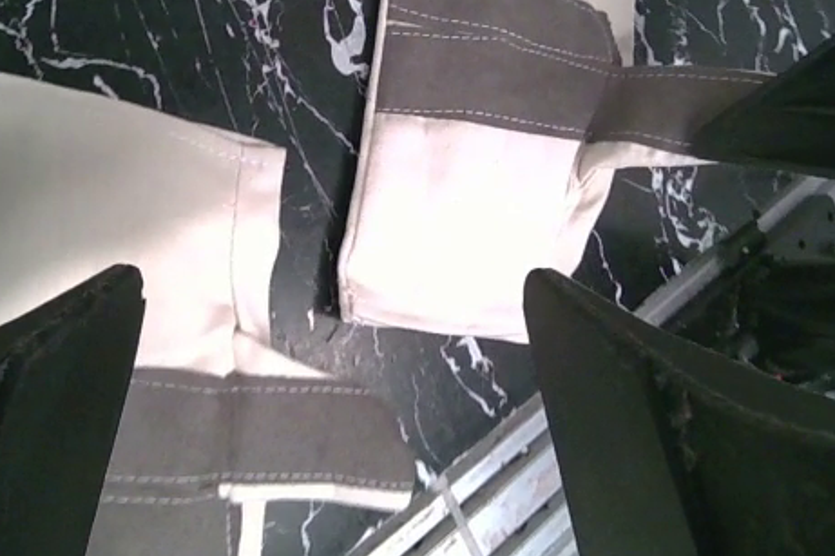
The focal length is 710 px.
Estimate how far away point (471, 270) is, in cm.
29.6
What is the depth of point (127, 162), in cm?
23.3
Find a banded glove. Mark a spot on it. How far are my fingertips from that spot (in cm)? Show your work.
Where the fingertips would meet: at (332, 284), depth ≈ 14.9 cm
Banded glove: at (508, 102), depth ≈ 30.4 cm
Forward = object depth - fingertip depth = 30.4 - 14.9 = 15.5 cm
Right of the fingertips ≈ 7.4 cm
Down from the fingertips ≈ -5.8 cm
Total distance = sqrt(forward^2 + right^2 + down^2) = sqrt(15.5^2 + 7.4^2 + (-5.8)^2) = 18.1 cm
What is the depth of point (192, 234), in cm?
24.5
